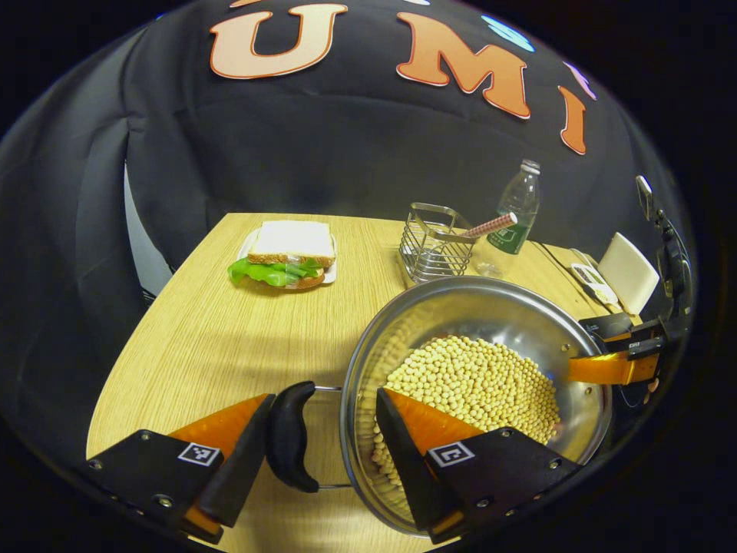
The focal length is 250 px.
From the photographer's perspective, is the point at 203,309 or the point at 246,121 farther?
the point at 246,121

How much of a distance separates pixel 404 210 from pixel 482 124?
13.20 inches

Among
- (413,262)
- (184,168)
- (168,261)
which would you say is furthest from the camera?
(168,261)

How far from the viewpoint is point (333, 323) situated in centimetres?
25.6

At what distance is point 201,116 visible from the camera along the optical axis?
350mm

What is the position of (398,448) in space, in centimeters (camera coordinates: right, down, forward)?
(1.8, 8.8, 8.5)

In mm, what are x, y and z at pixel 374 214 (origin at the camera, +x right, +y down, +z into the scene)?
(18, -176, 600)

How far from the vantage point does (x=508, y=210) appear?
0.33 meters

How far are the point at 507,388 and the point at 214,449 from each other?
250 millimetres

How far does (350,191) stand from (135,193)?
551mm

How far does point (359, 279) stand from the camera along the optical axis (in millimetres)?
328

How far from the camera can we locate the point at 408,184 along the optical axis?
548 millimetres

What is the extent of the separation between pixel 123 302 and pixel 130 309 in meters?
0.03

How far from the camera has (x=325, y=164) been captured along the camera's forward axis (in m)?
0.50

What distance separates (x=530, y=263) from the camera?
18.17 inches

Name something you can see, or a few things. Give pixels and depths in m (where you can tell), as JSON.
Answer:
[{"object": "sandwich", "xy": [286, 261], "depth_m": 0.267}, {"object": "pot", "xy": [467, 307], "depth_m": 0.238}, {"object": "wire rack", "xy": [437, 250]}, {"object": "table", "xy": [215, 338], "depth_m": 0.205}, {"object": "beans", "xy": [472, 381], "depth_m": 0.202}, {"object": "bottle", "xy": [517, 206], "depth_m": 0.314}]

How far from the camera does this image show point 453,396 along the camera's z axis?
7.35 inches

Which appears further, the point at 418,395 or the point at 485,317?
the point at 485,317
